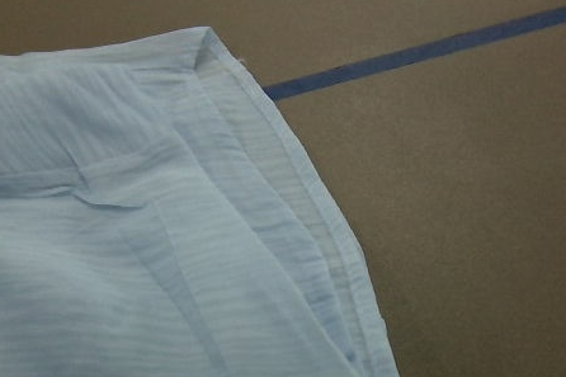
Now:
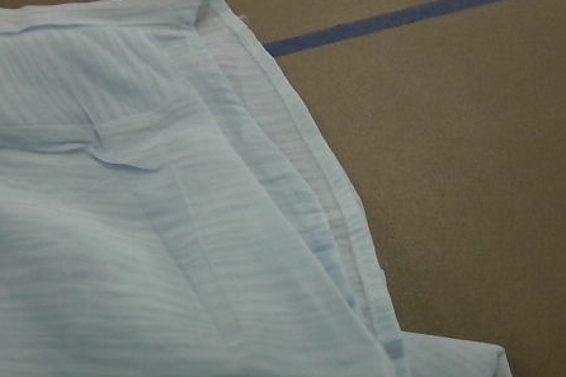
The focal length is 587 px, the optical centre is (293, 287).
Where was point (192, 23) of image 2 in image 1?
[191, 67]
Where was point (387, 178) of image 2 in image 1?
[387, 224]
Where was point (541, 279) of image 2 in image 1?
[541, 330]
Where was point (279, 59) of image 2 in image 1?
[279, 102]
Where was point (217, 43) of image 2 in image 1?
[217, 86]
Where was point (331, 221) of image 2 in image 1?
[332, 269]
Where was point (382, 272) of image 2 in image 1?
[383, 322]
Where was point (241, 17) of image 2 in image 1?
[240, 59]
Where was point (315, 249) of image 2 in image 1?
[315, 298]
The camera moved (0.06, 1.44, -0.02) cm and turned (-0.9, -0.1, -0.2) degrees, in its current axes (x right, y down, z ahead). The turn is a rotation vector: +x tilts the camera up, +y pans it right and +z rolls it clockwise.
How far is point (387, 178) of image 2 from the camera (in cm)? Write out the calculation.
In image 1: (387, 224)
Lens distortion: small
Without the rotation = (387, 224) rotated by (0.9, 0.1, 0.2) degrees = (388, 215)
Shift in y = 215 − 178 = 37 px
Pixels from centre = 215 − 287 = -72 px
Depth = (focal length × move down − pixels from centre × move ahead) ÷ shift = (587 × 1.44 − (-72) × (-0.02)) ÷ 37 = (845.28 − 1.44) ÷ 37 = 843.84 ÷ 37 = 22.8 cm
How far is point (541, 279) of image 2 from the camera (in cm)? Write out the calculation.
In image 1: (541, 330)
Lens distortion: small
Without the rotation = (541, 330) rotated by (0.9, 0.1, 0.2) degrees = (542, 322)
Shift in y = 322 − 279 = 43 px
Pixels from centre = 322 − 287 = 35 px
Depth = (focal length × move down − pixels from centre × move ahead) ÷ shift = (587 × 1.44 − 35 × (-0.02)) ÷ 43 = (845.28 − (-0.7)) ÷ 43 = 845.98 ÷ 43 = 19.7 cm
